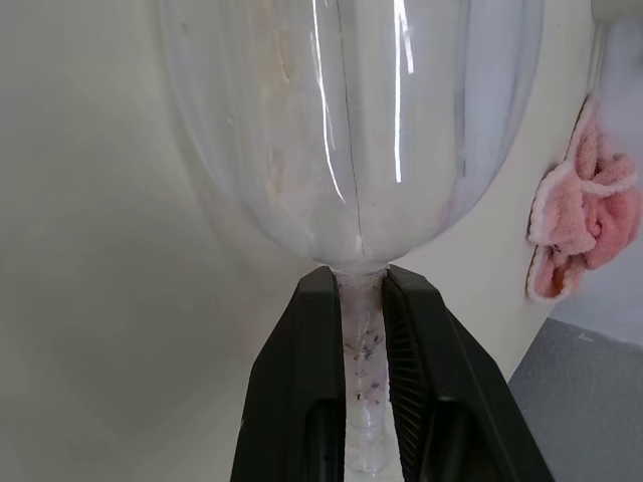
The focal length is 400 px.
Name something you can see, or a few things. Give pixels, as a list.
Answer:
- bowl (351, 131)

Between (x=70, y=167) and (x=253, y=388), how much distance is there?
5.3 cm

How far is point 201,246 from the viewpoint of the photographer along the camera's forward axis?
0.10 m

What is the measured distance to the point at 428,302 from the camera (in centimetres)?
7.5

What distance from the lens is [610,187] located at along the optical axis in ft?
1.15

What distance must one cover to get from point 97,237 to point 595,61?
464 millimetres

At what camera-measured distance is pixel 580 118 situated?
0.38m

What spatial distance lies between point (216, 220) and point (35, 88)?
0.141 feet

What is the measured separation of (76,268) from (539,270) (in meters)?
0.39

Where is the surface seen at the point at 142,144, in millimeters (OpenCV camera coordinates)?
(-36, -20, 81)

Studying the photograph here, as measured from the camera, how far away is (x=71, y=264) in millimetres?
77

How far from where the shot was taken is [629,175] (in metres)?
0.36

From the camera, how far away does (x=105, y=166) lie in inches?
3.05

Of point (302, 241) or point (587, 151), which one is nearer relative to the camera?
point (302, 241)

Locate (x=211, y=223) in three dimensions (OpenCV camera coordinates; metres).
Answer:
(-0.025, -0.004, 0.095)

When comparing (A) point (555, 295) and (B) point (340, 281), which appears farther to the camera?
(A) point (555, 295)

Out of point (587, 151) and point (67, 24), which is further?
point (587, 151)

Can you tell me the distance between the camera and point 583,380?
491 millimetres
